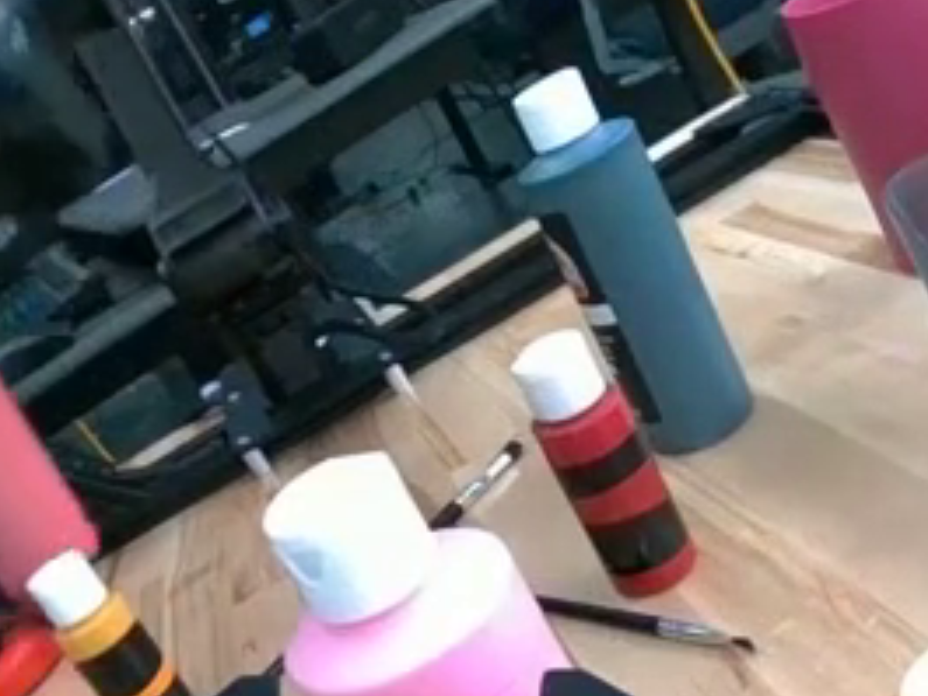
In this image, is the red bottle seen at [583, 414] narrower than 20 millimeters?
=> No.
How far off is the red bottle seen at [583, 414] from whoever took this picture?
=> 39.3 centimeters.
